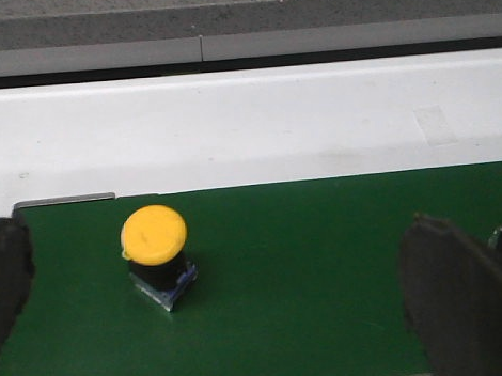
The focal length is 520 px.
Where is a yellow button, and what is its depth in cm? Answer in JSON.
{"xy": [154, 232], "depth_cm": 29.7}
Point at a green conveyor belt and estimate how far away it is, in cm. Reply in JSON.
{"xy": [294, 303], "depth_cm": 34.8}
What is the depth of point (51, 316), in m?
0.350
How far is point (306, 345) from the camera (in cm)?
33.2
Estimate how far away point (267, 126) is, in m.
0.526
